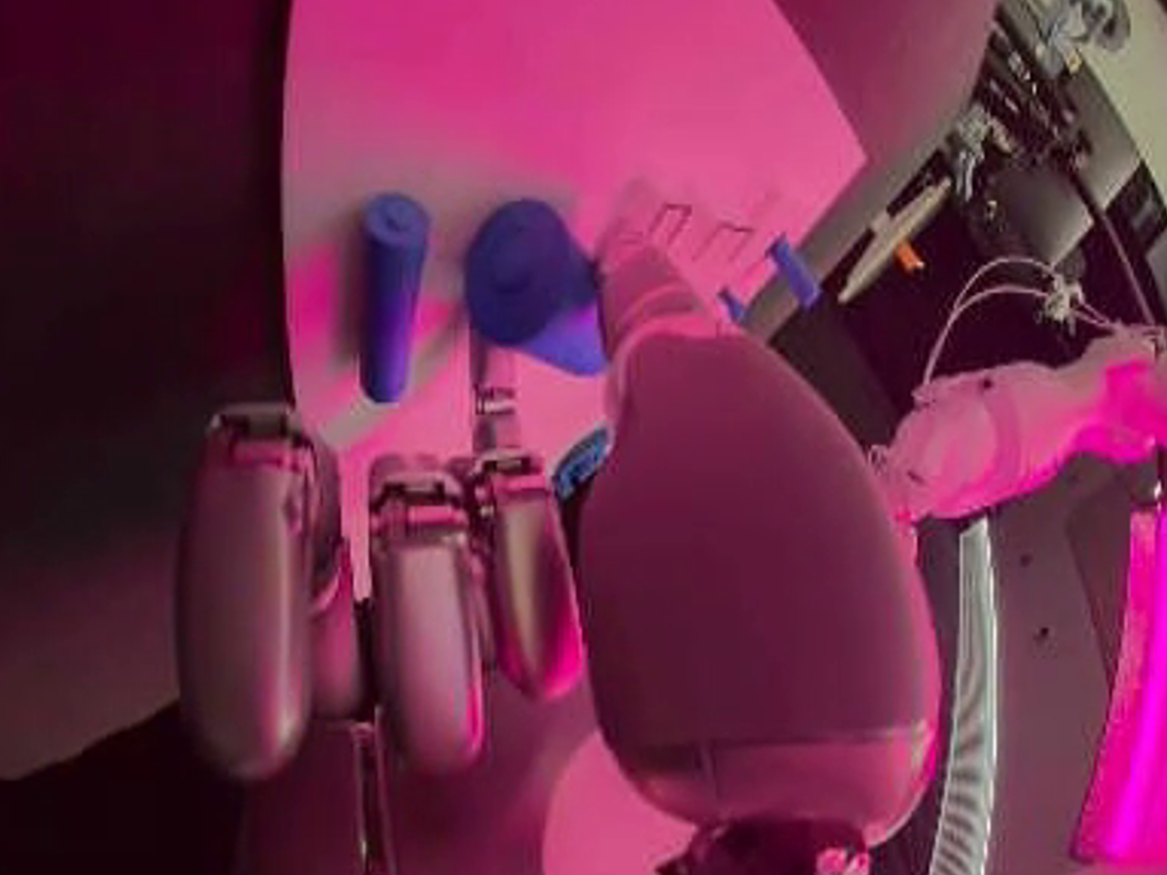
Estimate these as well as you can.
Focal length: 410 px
Question: Please tell me the depth of the short blue cylindrical peg as seen from the camera. (in cm)
Answer: Close to 8.3 centimeters.

Question: Give an estimate of the overall length of the short blue cylindrical peg. (in cm)
Answer: It's about 4.8 centimeters long.

